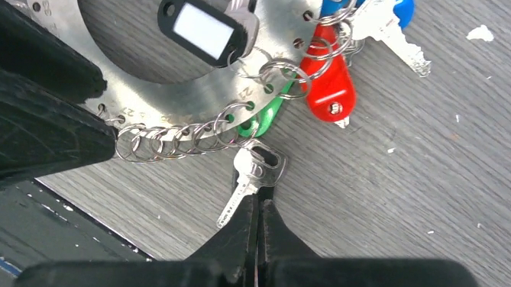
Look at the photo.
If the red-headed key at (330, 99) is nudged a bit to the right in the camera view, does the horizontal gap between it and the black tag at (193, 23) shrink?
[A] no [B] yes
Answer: A
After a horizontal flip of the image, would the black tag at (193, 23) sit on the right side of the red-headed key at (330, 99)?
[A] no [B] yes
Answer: B
